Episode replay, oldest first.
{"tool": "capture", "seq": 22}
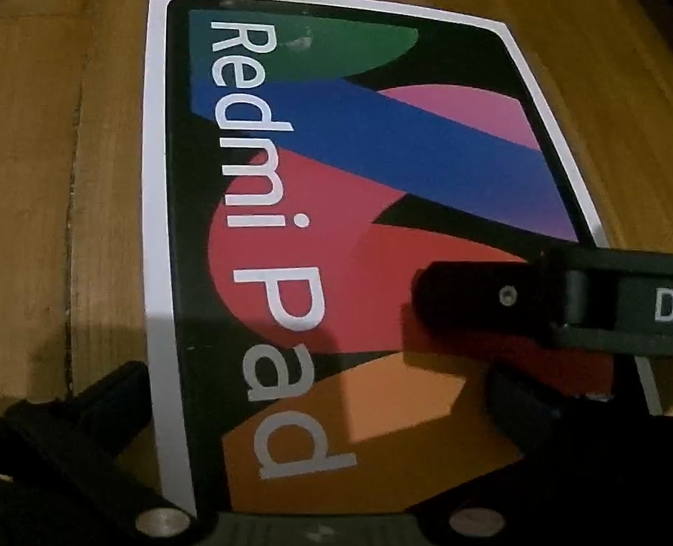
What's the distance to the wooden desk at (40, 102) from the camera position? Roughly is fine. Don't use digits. One hundred ninety-three millimetres.
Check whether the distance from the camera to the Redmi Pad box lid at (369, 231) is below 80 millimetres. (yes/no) No.
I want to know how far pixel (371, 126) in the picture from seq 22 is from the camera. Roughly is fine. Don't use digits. One hundred ninety-five millimetres.
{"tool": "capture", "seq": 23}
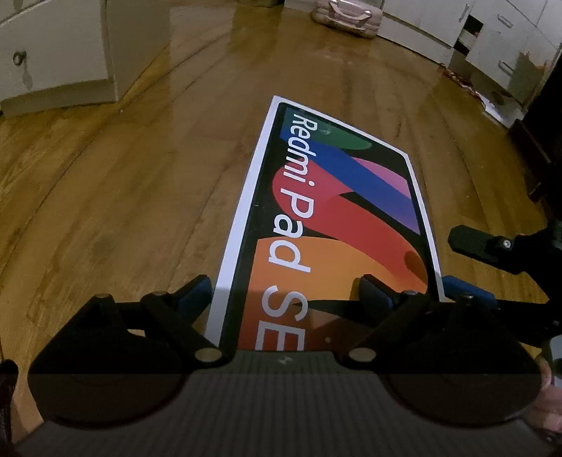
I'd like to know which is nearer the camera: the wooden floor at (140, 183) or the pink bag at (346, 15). The wooden floor.
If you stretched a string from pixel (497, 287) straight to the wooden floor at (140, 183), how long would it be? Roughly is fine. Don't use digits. Four hundred sixty-three millimetres.
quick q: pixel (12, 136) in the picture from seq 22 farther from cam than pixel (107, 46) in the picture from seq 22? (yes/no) No.
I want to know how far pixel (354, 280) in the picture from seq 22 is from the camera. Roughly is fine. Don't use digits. One hundred sixty-five millimetres.
